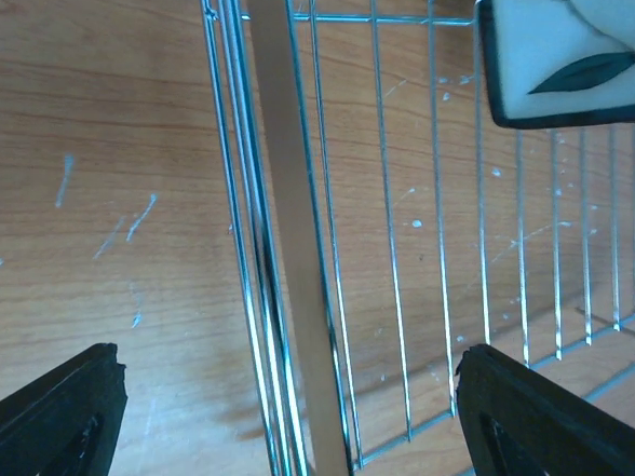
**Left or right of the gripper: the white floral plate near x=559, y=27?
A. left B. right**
B.

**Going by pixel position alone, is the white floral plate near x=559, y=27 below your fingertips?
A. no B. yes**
A.

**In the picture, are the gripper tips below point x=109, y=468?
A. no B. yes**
A.

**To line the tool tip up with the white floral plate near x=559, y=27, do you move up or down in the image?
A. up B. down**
A.

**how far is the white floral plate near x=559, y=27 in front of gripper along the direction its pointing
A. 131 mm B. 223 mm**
A.

